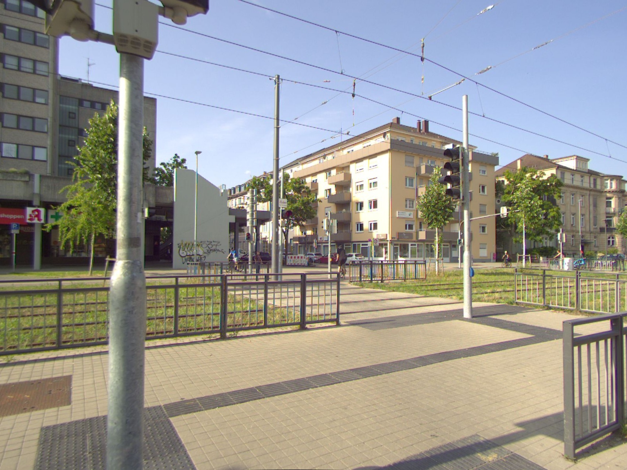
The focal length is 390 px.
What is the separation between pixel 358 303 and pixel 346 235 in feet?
151

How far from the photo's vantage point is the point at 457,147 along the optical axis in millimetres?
8153

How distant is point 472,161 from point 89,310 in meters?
56.8

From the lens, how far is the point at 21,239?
1246 inches

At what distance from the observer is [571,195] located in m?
74.8

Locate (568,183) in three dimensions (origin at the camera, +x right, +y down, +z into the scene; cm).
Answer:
(4758, -916, 7408)

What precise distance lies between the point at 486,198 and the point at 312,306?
55.4 metres

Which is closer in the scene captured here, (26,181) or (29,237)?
(26,181)

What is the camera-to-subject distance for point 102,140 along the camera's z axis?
12.6 meters

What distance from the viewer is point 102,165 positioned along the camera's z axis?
42.5 ft

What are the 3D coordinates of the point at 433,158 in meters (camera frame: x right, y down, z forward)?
(16.63, -10.19, 54.33)

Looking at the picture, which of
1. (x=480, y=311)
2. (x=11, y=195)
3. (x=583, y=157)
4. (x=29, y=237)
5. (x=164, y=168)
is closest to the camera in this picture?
(x=480, y=311)

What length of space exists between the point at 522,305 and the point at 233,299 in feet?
23.8

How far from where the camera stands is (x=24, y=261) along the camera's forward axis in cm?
3176

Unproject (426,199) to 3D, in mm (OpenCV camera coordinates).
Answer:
(6544, -1956, 22665)

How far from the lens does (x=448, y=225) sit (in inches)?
2178

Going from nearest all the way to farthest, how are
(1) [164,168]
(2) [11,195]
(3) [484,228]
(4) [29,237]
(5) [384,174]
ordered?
(2) [11,195] < (4) [29,237] < (1) [164,168] < (5) [384,174] < (3) [484,228]

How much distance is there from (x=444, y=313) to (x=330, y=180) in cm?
5064

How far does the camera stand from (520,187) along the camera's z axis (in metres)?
27.9

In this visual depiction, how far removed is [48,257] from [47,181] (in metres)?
8.85

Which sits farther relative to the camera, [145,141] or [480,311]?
[145,141]

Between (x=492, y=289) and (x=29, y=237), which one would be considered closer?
(x=492, y=289)

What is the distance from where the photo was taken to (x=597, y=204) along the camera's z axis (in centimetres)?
8004
